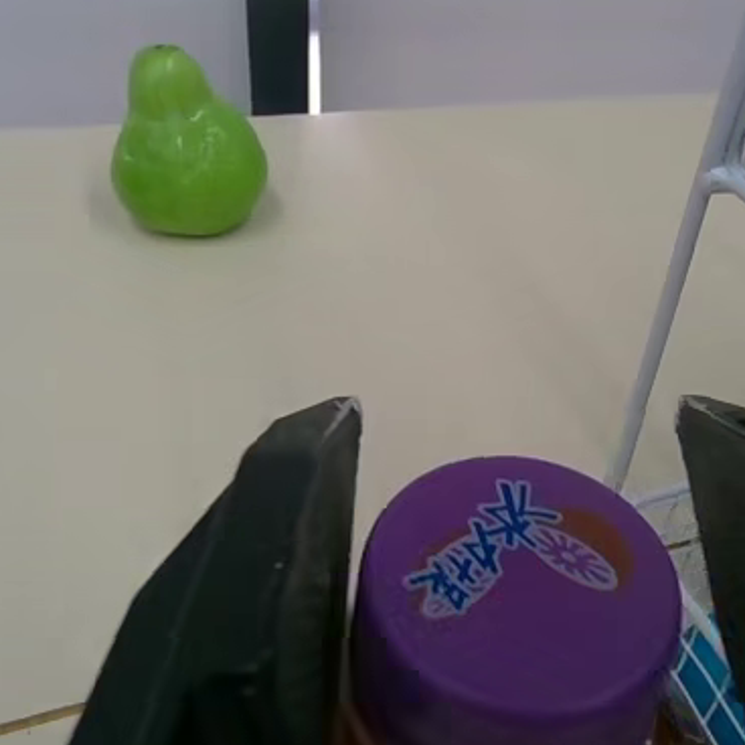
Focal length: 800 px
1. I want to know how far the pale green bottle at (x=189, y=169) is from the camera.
About 373 mm
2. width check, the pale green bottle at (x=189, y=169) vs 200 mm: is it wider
No
